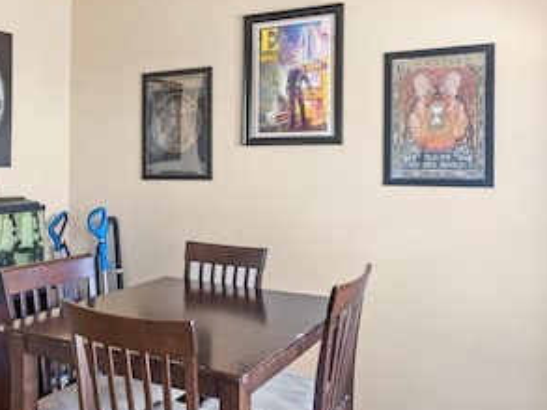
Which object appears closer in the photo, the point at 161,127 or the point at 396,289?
the point at 396,289

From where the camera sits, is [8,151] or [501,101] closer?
[501,101]

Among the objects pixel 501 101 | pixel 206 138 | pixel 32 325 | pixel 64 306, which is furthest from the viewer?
pixel 206 138

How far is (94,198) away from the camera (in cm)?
366

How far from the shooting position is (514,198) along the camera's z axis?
2.56m

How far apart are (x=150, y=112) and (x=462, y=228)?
77.3 inches

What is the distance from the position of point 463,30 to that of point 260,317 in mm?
1664

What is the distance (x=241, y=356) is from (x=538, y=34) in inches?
76.9

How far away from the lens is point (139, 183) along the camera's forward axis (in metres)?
3.50

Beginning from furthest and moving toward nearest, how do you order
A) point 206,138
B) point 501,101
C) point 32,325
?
1. point 206,138
2. point 501,101
3. point 32,325

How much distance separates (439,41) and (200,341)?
184cm

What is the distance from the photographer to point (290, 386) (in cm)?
213

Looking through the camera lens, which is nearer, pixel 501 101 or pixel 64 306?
pixel 64 306

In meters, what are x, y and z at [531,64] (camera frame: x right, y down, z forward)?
(1.16, -0.64, 2.49)

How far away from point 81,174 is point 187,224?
924mm

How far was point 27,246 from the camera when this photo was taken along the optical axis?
10.6 ft

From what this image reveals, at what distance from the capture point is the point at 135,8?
3455 mm

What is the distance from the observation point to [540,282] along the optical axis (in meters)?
2.53

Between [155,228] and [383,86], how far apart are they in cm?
163

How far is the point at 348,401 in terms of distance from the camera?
82.4 inches

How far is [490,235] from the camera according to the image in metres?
2.61

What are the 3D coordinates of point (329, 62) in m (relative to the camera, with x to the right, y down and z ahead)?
(0.29, -0.76, 2.89)

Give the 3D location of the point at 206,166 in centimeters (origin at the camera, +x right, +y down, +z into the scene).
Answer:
(-41, -24, 327)
